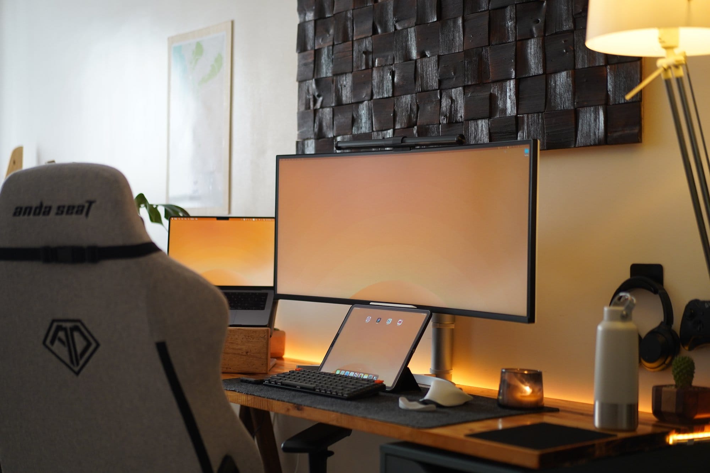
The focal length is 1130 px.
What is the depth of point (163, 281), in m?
2.083
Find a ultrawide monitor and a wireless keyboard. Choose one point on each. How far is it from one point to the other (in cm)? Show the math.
Ultrawide monitor: pixel (411, 228), depth ≈ 289.8 cm
Wireless keyboard: pixel (326, 383), depth ≈ 269.2 cm
Difference across the image ≈ 42.9 cm
Depth difference = 289.8 − 269.2 = 20.6 cm
Total distance = √(difference across the image² + depth difference²) = √(42.9² + 20.6²) = 47.6 cm
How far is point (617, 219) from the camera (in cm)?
275.3
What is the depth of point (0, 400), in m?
2.203
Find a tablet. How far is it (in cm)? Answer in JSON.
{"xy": [376, 343], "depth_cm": 284.6}
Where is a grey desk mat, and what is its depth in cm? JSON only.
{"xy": [387, 406], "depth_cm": 253.7}
